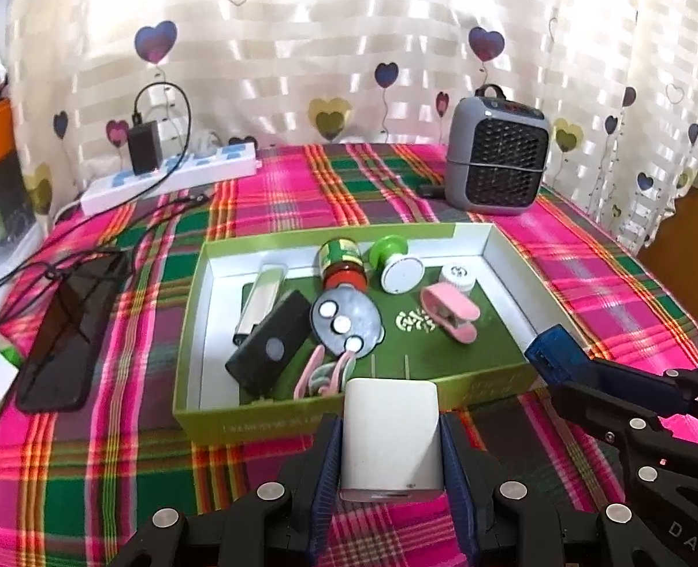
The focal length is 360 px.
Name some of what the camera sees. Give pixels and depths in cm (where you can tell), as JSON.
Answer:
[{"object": "white charger block", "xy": [391, 436], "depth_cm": 10.4}, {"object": "small red-capped jar", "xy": [342, 265], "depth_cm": 23.7}, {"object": "white power strip", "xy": [205, 169], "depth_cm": 41.5}, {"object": "black phone", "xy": [73, 332]}, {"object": "black box", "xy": [267, 352], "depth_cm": 18.9}, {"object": "pink clip", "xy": [449, 311], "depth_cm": 23.3}]

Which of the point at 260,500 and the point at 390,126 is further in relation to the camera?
the point at 390,126

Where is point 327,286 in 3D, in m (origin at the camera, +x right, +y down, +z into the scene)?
(-0.014, 0.002, 0.231)

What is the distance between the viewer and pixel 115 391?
0.189m

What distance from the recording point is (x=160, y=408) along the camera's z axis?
18.2 centimetres

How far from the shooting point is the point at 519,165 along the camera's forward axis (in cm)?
33.4

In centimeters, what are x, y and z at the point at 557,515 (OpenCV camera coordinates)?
(4.4, 4.9, 5.4)

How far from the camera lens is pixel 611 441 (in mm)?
99

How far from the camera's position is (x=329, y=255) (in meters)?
0.249

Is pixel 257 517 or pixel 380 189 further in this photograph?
pixel 380 189

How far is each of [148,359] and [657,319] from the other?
0.447m

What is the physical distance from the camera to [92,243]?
0.324 metres

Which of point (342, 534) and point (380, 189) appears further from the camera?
point (380, 189)

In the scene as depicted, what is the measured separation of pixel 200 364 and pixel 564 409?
20.2 cm

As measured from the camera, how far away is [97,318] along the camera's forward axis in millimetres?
226

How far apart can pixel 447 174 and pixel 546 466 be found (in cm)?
29.9

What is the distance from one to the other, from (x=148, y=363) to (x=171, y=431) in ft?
0.190

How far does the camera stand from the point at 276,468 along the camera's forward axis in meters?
0.161
